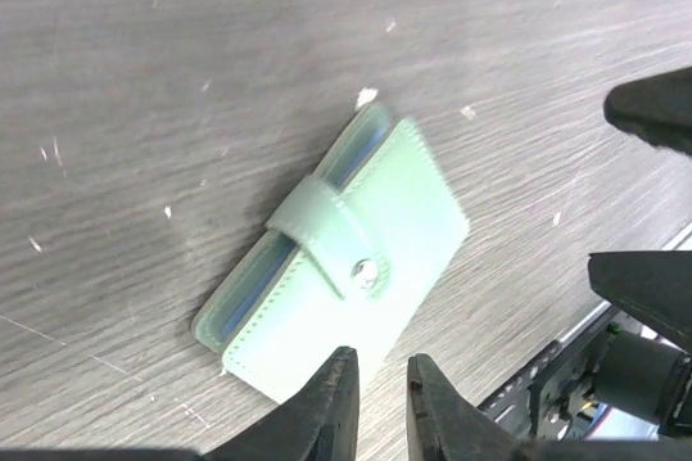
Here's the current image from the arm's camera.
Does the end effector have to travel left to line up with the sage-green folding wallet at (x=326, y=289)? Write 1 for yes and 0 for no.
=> 1
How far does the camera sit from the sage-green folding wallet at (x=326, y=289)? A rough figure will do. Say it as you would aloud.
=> Eighteen centimetres
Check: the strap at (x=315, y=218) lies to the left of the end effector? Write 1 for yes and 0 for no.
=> 1
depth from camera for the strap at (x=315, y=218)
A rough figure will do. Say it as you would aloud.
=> Seventeen centimetres
